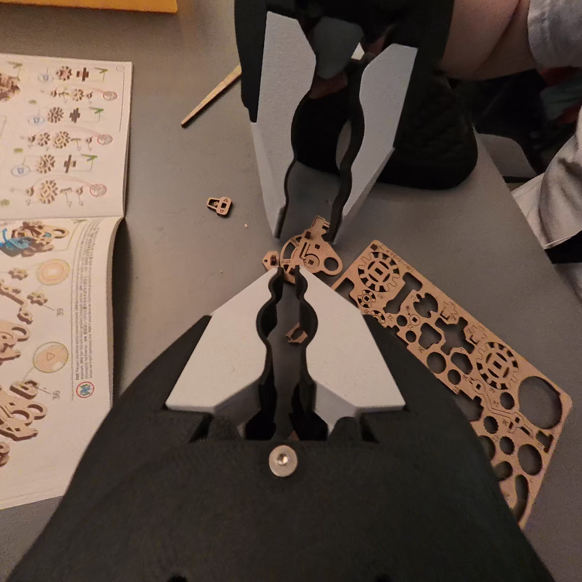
[request] I want to know how far the point at <298, 315> is from the camera. Measure in centimetres.
[reply] roughly 16.0 centimeters
[request] What depth would a depth sensor at the camera report for the point at <129, 448>? Measure in centimetres.
[reply] roughly 5.6 centimeters
[request] Depth estimate for the point at <253, 421>, please. Measure in centimetres.
[reply] roughly 13.5 centimeters
[request] I want to know how far the point at <336, 231> is from the point at <253, 421>. Measure in centimetres.
[reply] roughly 12.5 centimeters
[request] distance camera the point at <336, 231>
Measure in centimetres.
[reply] roughly 16.1 centimeters
[request] The point at <441, 316> is how far from the camera? Measure in centimetres.
[reply] roughly 17.1 centimeters
